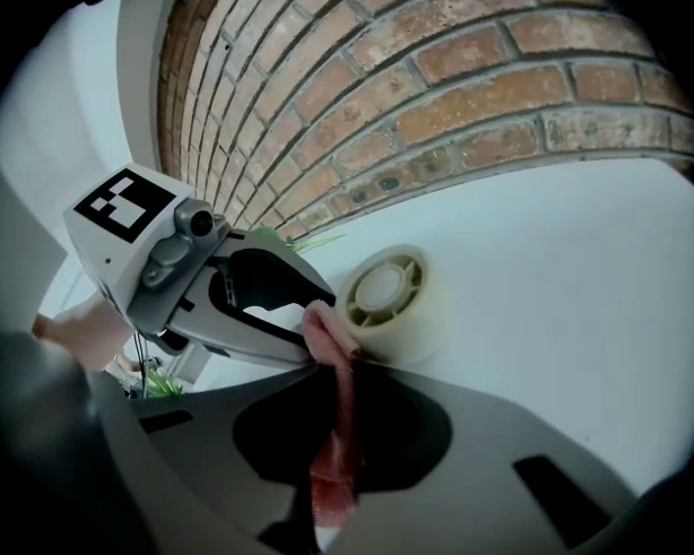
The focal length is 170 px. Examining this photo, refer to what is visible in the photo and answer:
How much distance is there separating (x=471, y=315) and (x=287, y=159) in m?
0.38

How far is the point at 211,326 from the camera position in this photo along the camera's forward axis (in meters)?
0.08

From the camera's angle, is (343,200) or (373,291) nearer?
(373,291)

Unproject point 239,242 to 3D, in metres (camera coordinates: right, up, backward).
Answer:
(-0.089, 0.029, -0.126)

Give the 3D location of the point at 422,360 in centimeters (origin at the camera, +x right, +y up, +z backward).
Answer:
(4.6, -5.1, -9.4)

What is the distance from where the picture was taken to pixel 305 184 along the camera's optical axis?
0.32 meters

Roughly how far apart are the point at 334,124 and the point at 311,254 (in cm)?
23.5

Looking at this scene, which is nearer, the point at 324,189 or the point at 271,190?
the point at 324,189

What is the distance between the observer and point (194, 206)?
0.09 meters

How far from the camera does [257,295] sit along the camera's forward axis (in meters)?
0.15

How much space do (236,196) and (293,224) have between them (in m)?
0.22

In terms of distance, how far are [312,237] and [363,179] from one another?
0.21 metres

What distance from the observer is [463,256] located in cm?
12.6

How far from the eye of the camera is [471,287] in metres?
0.10

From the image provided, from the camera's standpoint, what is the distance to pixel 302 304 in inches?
5.82

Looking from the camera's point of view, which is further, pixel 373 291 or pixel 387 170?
pixel 387 170

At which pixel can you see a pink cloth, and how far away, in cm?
[330,343], 10.3 cm

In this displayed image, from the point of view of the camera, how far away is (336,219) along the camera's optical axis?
363mm
